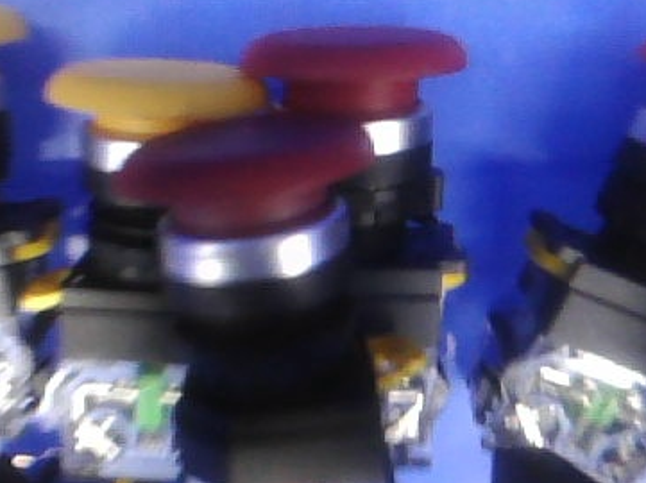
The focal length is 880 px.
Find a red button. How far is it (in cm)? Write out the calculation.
Position in the image: (355, 72)
Opposite edges: (249, 74), (444, 74)
Apparent size = 444 − 249 = 195 px
Physical size ≈ 3.2 cm
Distance from the camera = focal length × physical size / apparent size = 880 × 3.2 / 195 = 14.4 cm
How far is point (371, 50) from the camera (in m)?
0.137
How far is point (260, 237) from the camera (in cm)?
12.0
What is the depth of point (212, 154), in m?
0.121
